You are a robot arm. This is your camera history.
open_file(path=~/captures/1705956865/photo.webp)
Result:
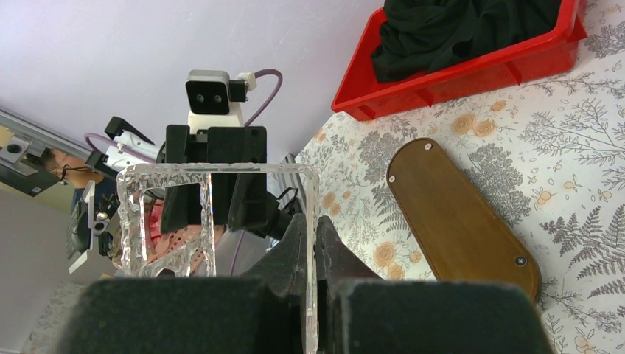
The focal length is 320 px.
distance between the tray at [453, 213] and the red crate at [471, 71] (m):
0.201
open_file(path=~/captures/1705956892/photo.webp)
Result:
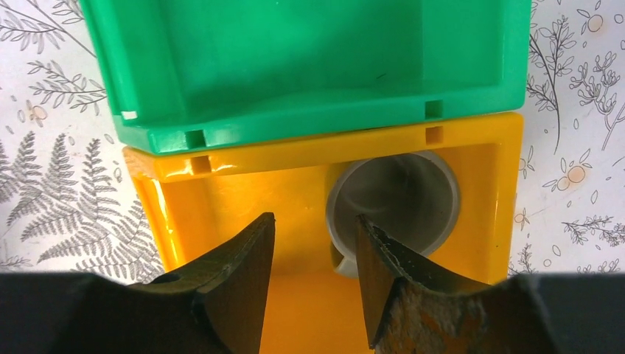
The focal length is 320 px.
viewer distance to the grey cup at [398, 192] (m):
0.202
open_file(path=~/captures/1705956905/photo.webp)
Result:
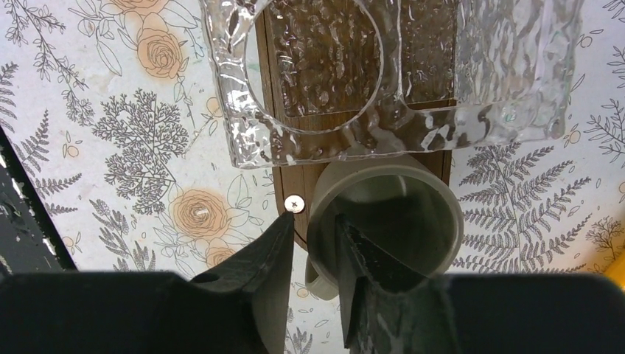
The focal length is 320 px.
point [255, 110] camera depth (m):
0.089
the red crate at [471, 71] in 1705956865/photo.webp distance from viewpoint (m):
0.437
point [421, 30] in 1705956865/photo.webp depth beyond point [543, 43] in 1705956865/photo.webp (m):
0.213
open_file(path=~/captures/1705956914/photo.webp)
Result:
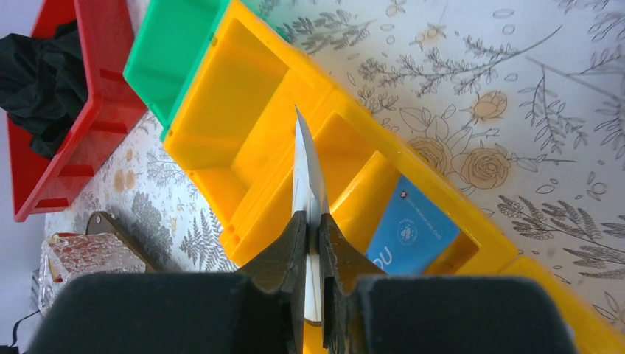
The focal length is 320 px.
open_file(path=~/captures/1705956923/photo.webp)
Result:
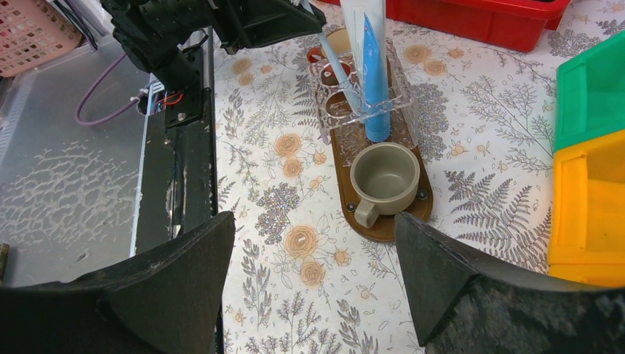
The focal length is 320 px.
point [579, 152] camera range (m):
0.300
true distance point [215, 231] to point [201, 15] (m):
0.292
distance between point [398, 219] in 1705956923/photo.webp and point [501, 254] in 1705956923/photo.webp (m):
0.237
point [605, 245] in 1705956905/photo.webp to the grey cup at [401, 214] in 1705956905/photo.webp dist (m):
0.176
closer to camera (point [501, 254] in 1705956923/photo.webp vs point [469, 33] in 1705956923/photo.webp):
point [501, 254] in 1705956923/photo.webp
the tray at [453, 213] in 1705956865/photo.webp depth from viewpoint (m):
0.405
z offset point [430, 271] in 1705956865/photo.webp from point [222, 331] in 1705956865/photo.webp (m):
0.392
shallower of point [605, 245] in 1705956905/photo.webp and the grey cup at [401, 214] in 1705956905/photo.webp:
grey cup at [401, 214] in 1705956905/photo.webp
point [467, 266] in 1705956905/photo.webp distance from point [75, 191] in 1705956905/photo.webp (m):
0.285
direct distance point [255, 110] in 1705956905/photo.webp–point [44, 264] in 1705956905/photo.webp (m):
0.255
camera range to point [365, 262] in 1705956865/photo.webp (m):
0.517
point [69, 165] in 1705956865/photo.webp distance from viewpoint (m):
0.847
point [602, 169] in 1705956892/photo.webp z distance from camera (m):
0.214
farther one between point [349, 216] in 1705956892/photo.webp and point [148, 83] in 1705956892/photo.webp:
point [349, 216] in 1705956892/photo.webp
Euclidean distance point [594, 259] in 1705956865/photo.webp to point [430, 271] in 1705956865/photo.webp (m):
0.172
